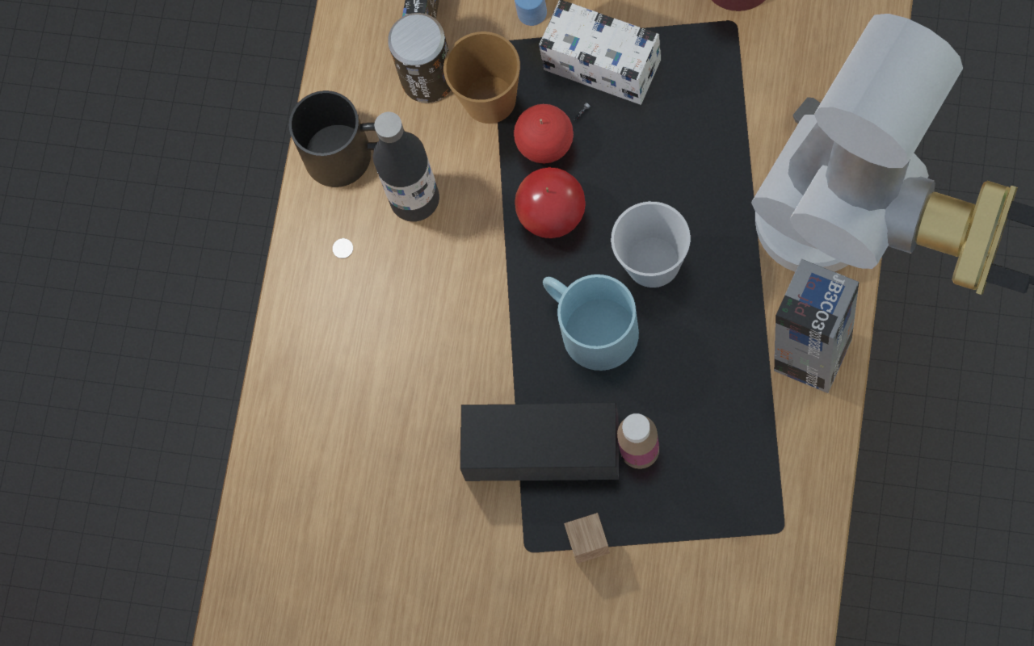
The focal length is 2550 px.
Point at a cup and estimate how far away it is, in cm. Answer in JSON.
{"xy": [651, 242], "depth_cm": 297.5}
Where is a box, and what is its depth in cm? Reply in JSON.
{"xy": [600, 52], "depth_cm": 297.6}
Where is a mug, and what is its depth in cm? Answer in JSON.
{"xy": [596, 320], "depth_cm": 295.2}
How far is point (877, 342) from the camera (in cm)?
361.7
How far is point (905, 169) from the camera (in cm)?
259.5
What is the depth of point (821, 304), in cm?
271.8
